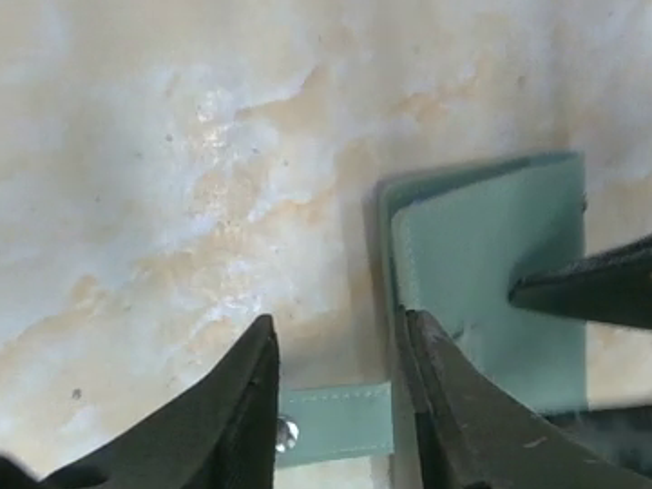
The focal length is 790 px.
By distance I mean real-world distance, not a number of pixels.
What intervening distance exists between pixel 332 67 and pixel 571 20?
9.2cm

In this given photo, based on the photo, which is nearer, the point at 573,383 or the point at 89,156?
the point at 89,156

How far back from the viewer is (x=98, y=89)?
0.586 ft

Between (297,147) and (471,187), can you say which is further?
(471,187)

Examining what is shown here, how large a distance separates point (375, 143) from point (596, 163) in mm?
94

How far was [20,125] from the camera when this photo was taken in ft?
0.565

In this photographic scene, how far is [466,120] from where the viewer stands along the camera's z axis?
0.235 metres

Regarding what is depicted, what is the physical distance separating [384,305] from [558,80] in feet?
0.309

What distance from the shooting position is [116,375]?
19.4cm

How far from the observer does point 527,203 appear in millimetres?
243

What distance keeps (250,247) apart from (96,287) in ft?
0.133

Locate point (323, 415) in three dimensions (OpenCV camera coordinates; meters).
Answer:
(-0.001, 0.048, 0.222)

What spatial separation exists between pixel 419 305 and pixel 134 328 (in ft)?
0.257

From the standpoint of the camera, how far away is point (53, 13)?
0.561ft

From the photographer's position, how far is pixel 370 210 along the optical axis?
22.3 centimetres

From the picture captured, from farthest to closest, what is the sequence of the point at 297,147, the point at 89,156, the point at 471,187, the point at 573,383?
the point at 573,383, the point at 471,187, the point at 297,147, the point at 89,156

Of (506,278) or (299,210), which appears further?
(506,278)

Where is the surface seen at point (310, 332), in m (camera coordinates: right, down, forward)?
(-0.004, 0.025, 0.221)

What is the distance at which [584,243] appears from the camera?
26.1cm

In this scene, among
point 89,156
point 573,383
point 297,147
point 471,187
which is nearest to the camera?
point 89,156

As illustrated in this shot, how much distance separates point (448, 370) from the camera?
11.4 centimetres

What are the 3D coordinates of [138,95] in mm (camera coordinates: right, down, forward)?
(-44, -35, 184)

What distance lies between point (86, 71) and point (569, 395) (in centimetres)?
18.8
